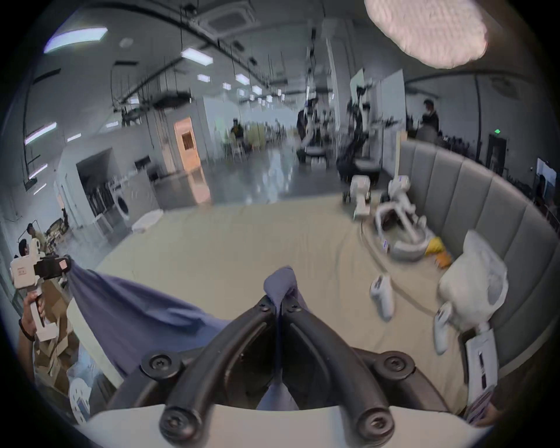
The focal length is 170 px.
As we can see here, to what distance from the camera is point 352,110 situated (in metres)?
1.96

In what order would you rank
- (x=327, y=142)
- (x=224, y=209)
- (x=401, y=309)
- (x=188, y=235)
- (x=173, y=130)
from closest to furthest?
(x=401, y=309) → (x=188, y=235) → (x=224, y=209) → (x=327, y=142) → (x=173, y=130)

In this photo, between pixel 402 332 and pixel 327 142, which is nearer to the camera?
pixel 402 332

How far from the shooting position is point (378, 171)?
2185mm

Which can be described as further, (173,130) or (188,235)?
(173,130)

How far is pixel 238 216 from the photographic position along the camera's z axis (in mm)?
917

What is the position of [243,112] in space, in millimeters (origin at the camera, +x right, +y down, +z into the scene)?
(-1510, -4572, 5707)

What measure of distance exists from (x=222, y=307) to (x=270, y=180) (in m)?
2.88

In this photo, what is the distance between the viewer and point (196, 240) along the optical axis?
76.9 centimetres

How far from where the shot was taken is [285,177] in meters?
3.14

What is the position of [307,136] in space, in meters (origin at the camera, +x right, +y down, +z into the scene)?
(0.643, -2.037, 3.482)

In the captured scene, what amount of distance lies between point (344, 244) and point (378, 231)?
0.16 metres

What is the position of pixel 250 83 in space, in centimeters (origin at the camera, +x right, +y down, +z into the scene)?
(-120.8, -569.9, 506.1)

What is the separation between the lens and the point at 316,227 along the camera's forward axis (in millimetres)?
736

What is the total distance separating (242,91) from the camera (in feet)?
17.27

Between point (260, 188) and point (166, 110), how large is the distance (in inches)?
267.29

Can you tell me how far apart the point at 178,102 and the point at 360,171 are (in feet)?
23.78

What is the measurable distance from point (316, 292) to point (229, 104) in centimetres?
753.8

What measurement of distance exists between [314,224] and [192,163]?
24.118ft

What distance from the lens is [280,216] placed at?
863 mm

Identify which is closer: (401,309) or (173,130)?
(401,309)

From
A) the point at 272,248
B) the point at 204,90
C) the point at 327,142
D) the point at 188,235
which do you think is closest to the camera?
the point at 272,248

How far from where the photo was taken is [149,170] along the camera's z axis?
5.39 meters
